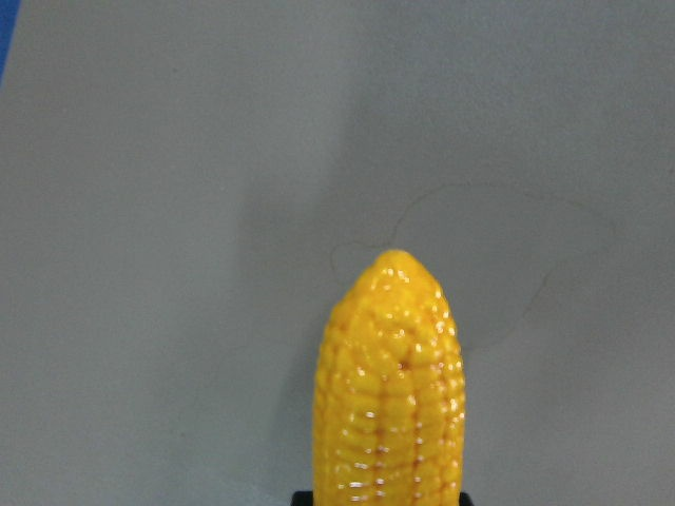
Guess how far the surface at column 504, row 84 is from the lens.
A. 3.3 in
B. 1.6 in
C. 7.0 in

C

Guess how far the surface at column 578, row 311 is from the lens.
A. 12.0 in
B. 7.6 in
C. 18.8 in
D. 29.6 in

B

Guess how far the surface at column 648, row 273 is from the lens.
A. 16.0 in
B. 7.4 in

B

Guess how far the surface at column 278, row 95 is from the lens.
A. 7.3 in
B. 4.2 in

A

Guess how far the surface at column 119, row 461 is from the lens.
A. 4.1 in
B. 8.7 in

B

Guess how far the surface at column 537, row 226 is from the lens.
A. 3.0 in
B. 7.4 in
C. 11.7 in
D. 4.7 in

B

